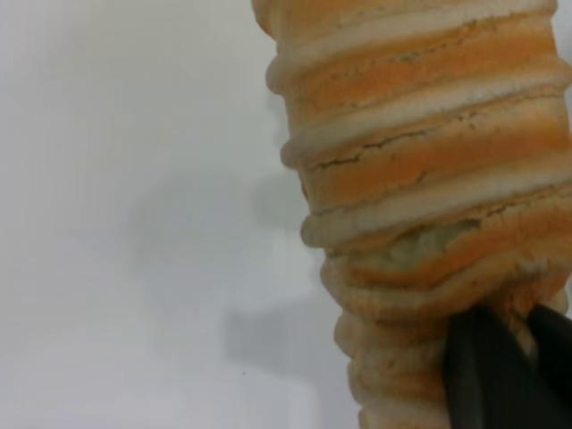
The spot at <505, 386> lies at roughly 94 millimetres from the camera.
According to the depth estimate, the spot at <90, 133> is 299 millimetres from the camera.
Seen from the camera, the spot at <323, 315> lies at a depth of 286 millimetres.
